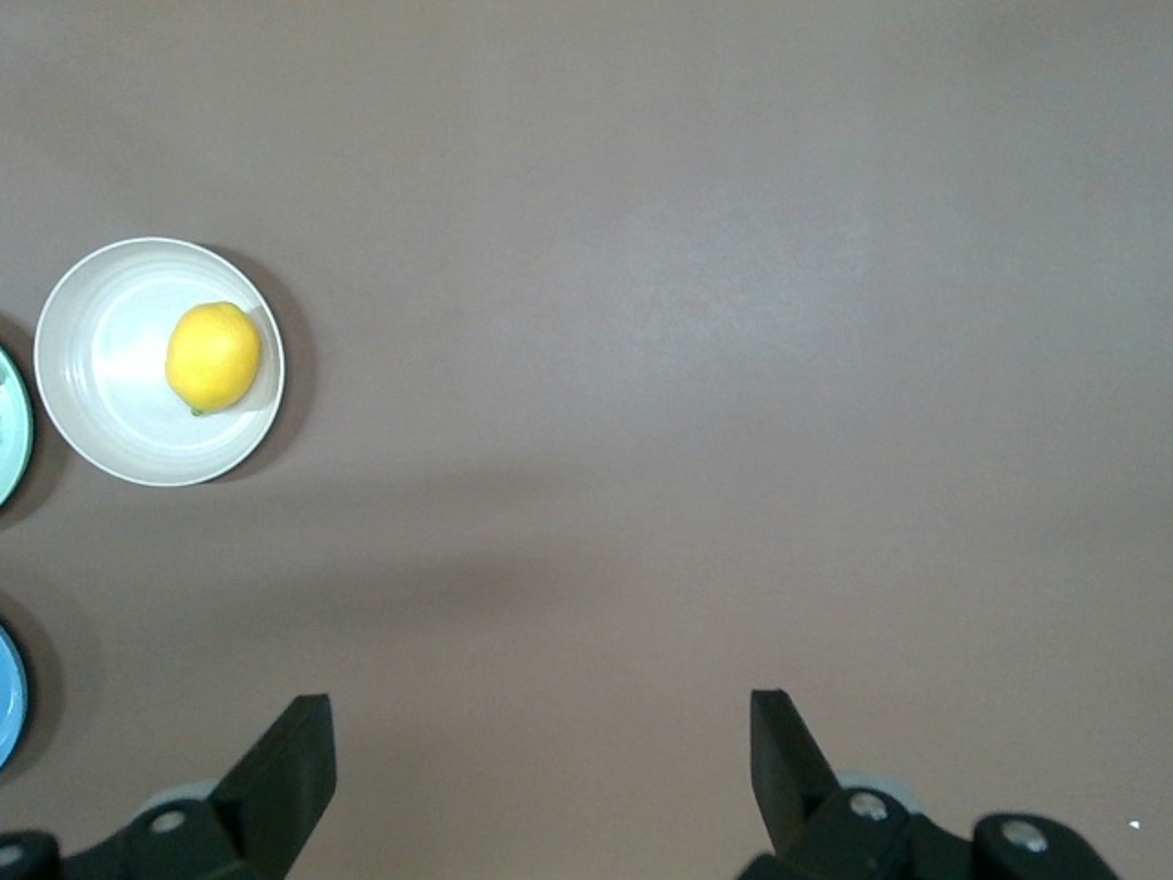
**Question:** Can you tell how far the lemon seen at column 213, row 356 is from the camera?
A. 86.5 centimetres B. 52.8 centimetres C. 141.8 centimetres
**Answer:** B. 52.8 centimetres

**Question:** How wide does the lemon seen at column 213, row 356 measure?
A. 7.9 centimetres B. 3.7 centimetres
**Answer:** A. 7.9 centimetres

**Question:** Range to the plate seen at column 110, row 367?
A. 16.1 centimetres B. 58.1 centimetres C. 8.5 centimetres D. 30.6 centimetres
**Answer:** B. 58.1 centimetres

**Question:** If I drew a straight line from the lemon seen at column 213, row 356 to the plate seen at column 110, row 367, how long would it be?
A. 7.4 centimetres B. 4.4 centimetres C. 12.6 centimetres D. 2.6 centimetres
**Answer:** C. 12.6 centimetres

